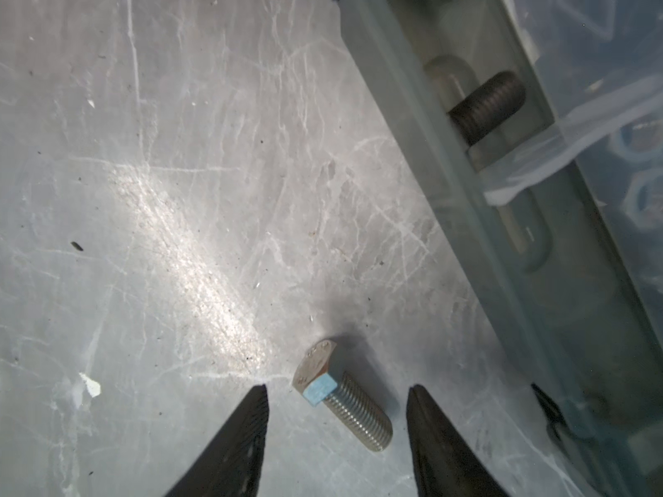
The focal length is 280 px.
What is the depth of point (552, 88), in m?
0.11
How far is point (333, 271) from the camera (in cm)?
13.2
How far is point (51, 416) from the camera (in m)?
0.14
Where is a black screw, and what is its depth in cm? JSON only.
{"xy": [497, 99], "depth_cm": 10.2}
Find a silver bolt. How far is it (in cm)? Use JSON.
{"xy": [323, 382], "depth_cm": 11.2}
